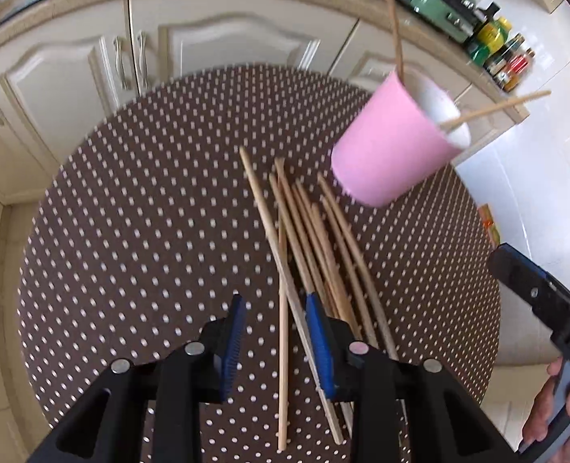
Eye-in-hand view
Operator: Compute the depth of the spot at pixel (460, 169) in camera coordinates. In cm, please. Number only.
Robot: 89.7
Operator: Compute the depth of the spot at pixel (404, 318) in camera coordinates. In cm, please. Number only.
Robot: 19.8
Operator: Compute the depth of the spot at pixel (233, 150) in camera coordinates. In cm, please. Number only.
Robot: 19.9
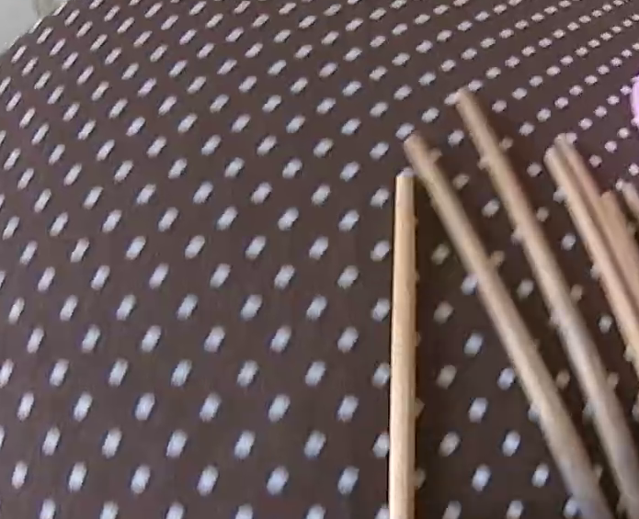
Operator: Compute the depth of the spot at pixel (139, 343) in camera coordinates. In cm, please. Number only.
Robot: 12.3
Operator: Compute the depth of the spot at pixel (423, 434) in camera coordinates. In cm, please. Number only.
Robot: 11.8
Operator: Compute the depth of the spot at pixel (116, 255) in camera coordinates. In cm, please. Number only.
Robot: 13.3
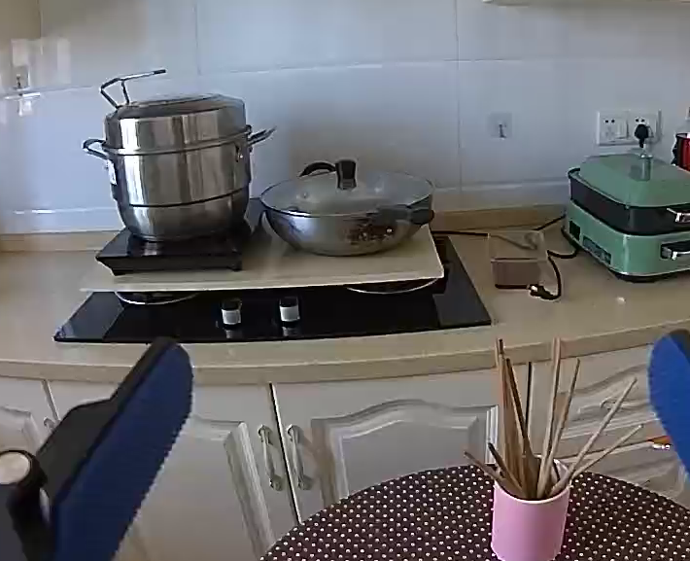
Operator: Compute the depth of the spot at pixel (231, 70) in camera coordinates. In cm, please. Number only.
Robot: 127.7
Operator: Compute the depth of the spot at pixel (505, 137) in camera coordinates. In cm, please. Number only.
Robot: 132.2
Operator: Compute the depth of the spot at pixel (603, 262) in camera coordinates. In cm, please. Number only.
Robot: 105.2
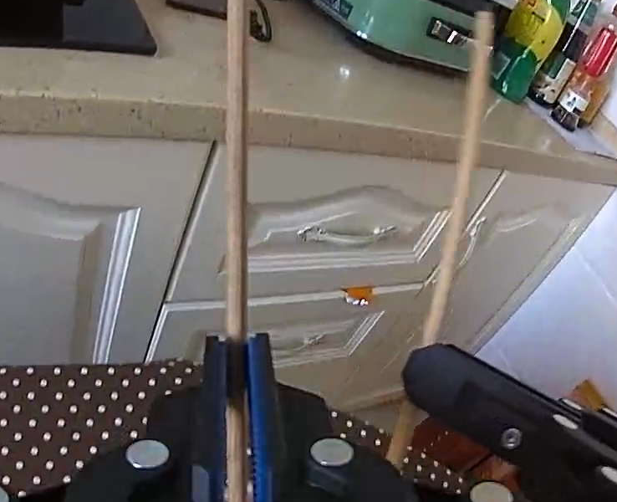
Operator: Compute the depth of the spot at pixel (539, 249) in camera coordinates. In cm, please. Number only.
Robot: 88.5
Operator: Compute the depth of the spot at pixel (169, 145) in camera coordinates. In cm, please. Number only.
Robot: 38.9
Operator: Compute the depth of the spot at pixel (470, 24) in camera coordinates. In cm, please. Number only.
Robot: 58.6
